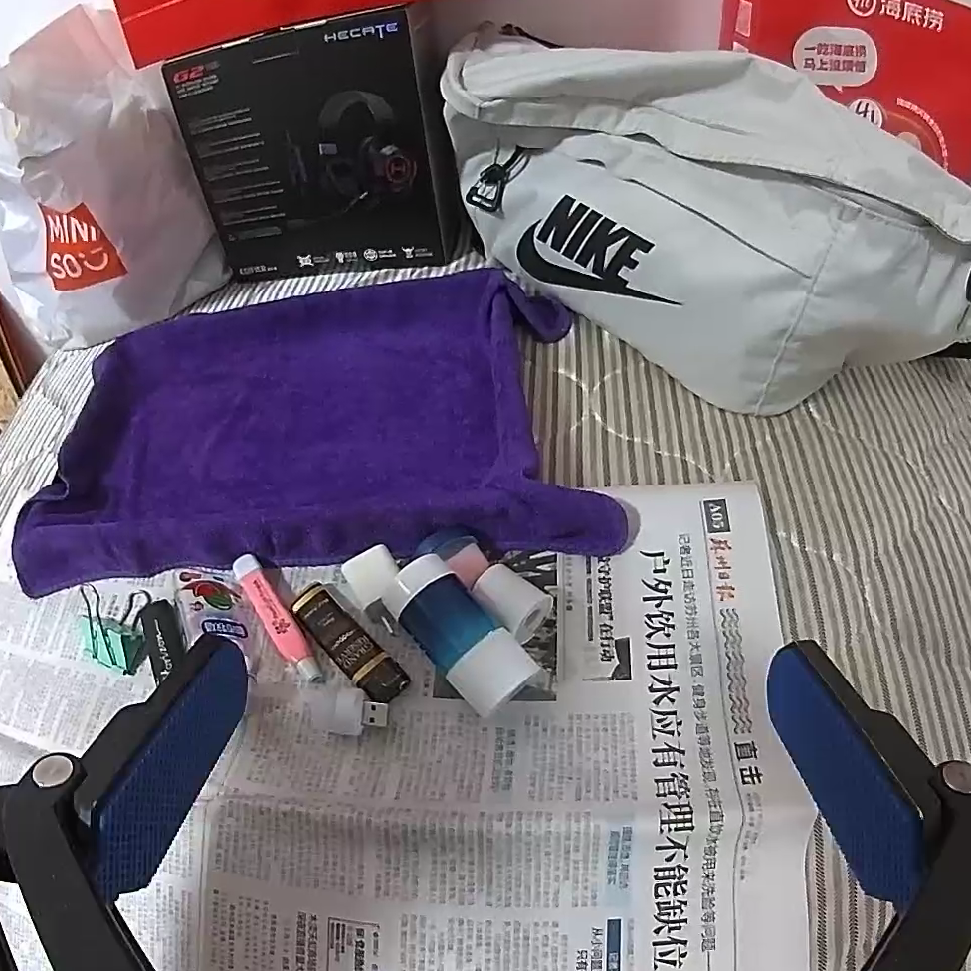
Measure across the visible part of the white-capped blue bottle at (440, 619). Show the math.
Actual size ≈ 3.3 cm
Edge pixels: (419, 643), (467, 590)
Apparent size = √((467 − 419)² + (643 − 590)²) = 72 px
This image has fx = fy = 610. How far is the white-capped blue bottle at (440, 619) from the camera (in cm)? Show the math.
Distance from the camera = focal length × actual size / apparent size = 610 × 3.3 / 72 = 28.0 cm
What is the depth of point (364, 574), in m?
0.302
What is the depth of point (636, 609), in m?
0.301
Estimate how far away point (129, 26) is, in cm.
31.9
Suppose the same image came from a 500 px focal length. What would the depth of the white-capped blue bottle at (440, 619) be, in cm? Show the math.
Distance from the camera = focal length × actual size / apparent size = 500 × 3.3 / 72 = 22.9 cm
